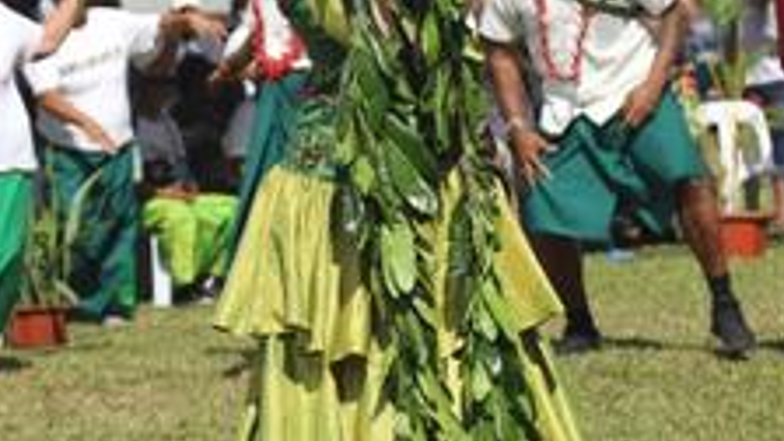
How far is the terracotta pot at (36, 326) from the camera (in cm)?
1434.4
